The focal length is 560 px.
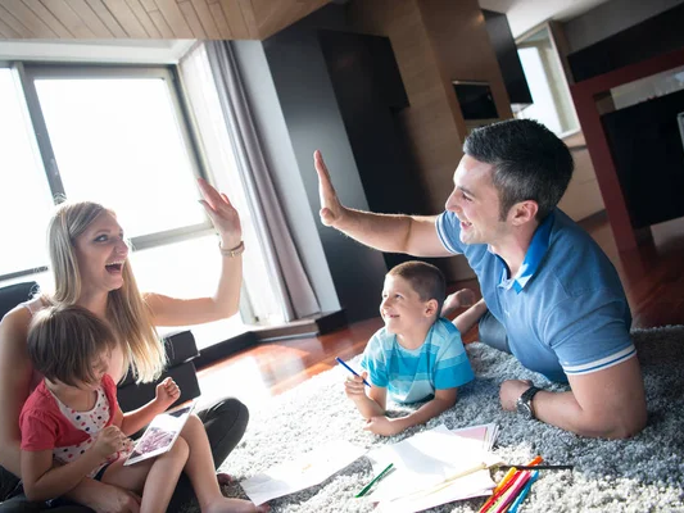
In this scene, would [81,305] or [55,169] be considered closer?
[81,305]

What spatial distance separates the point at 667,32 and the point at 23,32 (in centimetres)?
760

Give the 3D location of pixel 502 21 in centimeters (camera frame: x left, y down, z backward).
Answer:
(-165, -243, -577)

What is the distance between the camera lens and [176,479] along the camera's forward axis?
124 centimetres

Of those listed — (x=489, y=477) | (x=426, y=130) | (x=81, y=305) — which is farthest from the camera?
(x=426, y=130)

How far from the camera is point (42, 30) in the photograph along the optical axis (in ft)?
8.93

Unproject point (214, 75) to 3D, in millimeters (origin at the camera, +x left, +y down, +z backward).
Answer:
(909, -1298, -3987)

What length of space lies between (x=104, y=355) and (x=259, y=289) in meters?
2.96

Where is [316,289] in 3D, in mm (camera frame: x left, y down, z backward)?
(189, 241, -4112)

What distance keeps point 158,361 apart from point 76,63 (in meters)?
3.00

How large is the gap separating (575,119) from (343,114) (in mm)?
4564

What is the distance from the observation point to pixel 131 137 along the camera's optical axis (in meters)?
4.17

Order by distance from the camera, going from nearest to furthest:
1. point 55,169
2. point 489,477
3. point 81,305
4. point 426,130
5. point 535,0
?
point 489,477 < point 81,305 < point 55,169 < point 426,130 < point 535,0

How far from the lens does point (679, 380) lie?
4.53ft

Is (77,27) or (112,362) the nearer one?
(112,362)

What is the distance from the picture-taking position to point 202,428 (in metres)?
1.35

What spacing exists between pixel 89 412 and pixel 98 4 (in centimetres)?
204

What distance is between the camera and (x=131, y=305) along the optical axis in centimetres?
159

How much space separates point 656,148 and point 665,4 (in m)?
4.74

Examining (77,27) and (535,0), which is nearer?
(77,27)

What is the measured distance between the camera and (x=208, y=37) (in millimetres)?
3567

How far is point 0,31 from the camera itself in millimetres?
2668

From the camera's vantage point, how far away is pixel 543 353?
140 cm
